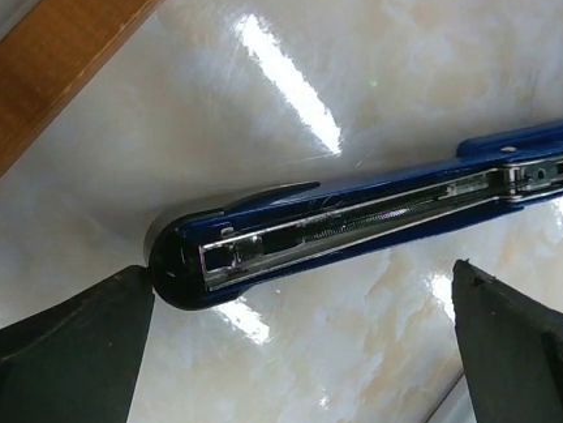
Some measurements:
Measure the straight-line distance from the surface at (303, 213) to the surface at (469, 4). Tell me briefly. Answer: The surface at (303, 213) and the surface at (469, 4) sit about 12.3 centimetres from each other.
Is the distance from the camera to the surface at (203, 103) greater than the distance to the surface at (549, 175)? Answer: no
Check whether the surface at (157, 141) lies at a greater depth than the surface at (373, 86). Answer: no
